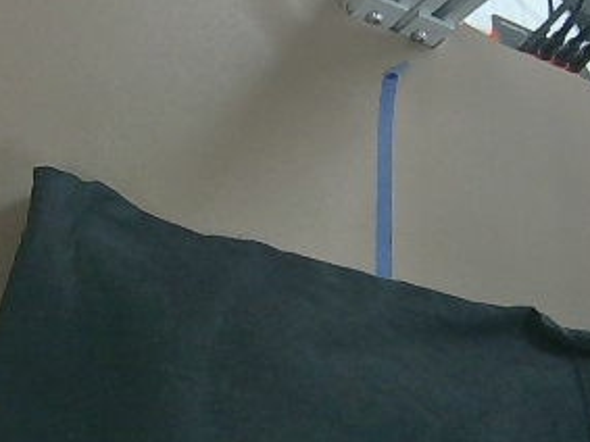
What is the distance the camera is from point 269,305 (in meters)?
0.461

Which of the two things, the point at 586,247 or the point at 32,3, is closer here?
the point at 32,3

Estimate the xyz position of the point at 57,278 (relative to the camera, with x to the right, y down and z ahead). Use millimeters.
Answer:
(-101, 24, 406)

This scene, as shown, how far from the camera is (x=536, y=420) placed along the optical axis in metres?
0.520

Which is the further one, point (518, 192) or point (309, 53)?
point (518, 192)

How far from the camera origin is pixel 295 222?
0.493 m

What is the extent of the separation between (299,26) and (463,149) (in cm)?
12.2

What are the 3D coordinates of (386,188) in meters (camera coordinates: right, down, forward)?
(0.050, -0.018, 0.532)

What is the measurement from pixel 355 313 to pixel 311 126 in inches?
4.13

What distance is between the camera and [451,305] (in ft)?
1.706

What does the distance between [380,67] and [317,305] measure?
0.522ft

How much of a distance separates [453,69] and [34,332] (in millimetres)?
315

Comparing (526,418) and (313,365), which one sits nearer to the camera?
(313,365)

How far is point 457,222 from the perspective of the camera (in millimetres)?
550

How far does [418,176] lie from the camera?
0.546 m

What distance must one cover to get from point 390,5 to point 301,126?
9.3 centimetres

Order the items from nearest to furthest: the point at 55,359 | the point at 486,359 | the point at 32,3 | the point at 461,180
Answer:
the point at 55,359, the point at 32,3, the point at 486,359, the point at 461,180

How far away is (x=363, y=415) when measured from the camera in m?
0.467

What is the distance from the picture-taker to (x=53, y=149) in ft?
1.437

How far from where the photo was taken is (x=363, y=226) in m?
0.514

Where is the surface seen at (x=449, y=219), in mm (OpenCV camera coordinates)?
(86, -1, 547)

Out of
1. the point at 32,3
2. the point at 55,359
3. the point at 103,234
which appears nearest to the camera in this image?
the point at 55,359

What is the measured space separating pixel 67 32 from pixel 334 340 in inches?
7.77
